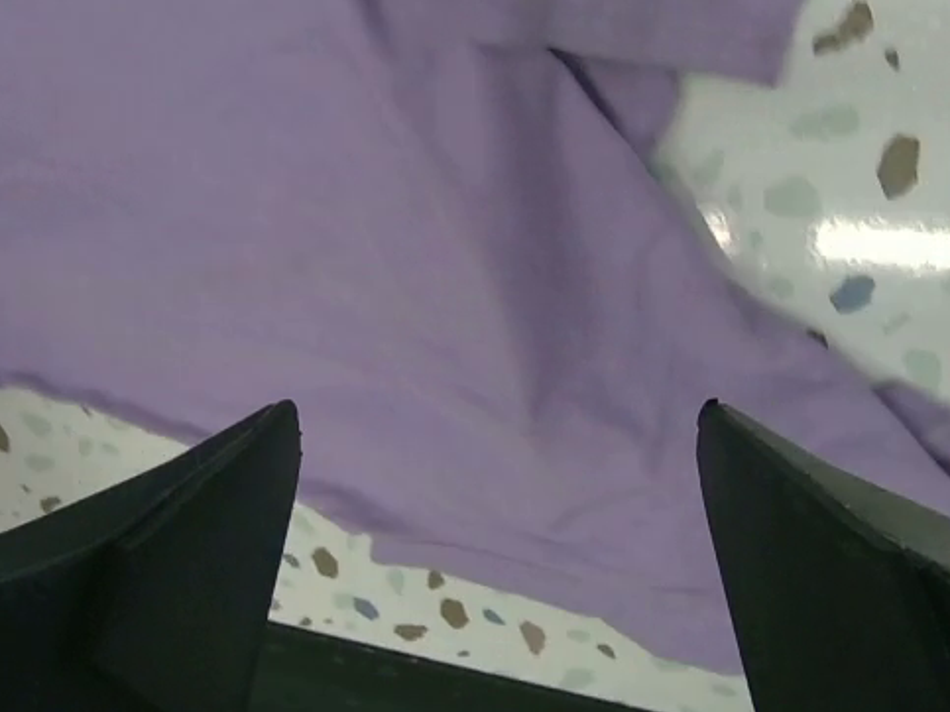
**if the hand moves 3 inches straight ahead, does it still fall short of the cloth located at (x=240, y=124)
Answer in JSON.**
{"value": true}

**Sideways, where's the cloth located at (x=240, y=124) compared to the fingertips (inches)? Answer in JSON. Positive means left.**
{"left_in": 4.0}

